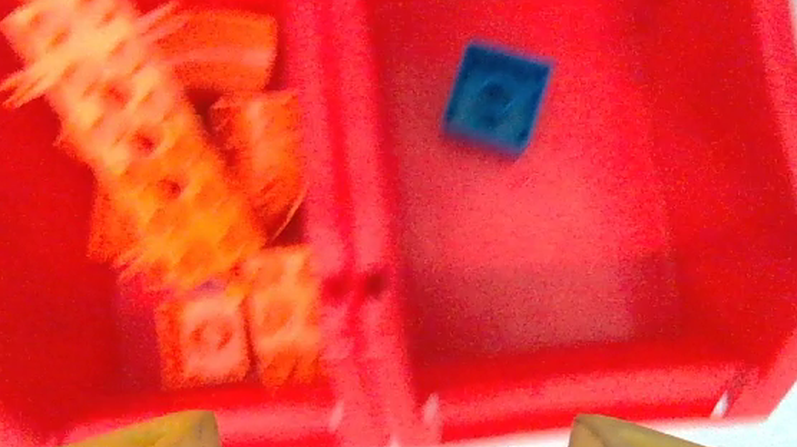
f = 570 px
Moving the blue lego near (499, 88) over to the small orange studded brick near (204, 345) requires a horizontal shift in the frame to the left.
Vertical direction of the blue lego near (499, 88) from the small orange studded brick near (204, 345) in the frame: up
